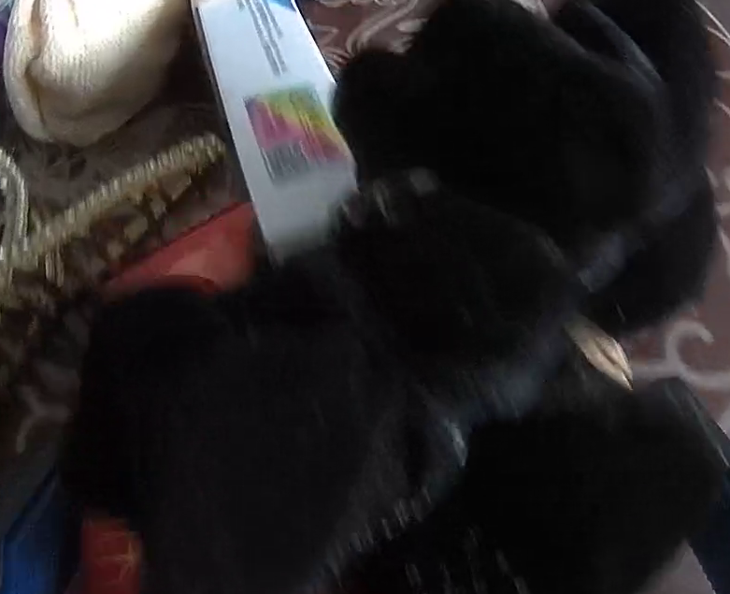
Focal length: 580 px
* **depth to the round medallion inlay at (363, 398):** not visible
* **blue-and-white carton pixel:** (258, 61)
